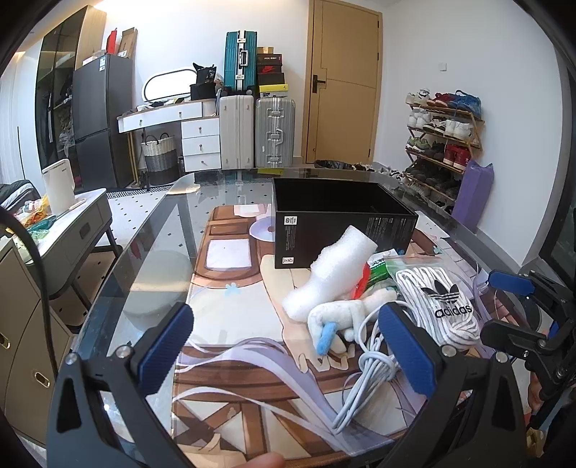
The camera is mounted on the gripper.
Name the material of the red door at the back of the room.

The door is brown, apparently wood.

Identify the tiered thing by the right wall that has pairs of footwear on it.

It is a shoe rack.

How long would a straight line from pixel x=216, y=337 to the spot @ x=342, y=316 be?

~4.3 inches.

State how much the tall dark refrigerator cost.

Can't tell its price from the photo.

